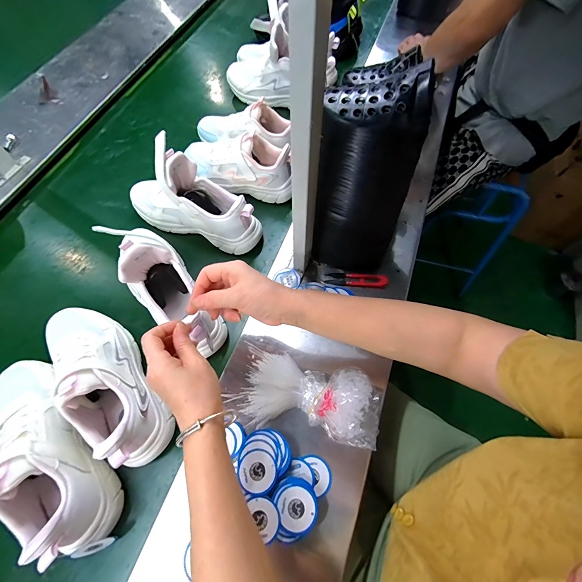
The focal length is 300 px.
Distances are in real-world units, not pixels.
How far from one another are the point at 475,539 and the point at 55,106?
108.0 centimetres

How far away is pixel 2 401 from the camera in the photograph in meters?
0.413

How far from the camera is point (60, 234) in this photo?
606mm

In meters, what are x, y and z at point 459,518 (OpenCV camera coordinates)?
(0.156, 0.211, 0.278)

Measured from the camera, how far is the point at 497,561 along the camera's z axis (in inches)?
9.52

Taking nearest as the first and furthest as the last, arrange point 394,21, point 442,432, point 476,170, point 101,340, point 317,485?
point 317,485 < point 101,340 < point 442,432 < point 476,170 < point 394,21

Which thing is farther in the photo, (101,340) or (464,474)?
(101,340)

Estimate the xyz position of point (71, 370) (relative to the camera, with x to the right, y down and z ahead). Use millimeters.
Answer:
(-278, 101, 380)

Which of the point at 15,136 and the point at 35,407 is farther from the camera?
the point at 15,136

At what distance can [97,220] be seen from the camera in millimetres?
616

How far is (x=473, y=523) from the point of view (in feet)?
0.866

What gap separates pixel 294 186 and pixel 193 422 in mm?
276

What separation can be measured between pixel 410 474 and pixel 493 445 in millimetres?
259

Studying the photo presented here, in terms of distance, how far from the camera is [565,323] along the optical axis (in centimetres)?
132.8

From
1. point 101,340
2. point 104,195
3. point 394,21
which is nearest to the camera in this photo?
point 101,340

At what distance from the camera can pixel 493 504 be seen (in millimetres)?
251

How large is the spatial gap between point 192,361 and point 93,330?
24.1 cm

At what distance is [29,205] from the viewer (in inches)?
24.68

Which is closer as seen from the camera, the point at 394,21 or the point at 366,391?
the point at 366,391

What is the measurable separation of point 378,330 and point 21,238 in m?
0.702

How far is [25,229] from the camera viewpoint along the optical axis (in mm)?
607

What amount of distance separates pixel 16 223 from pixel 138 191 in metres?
0.275

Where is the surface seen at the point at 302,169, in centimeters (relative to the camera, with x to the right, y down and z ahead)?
(1.2, -13.0, 31.9)
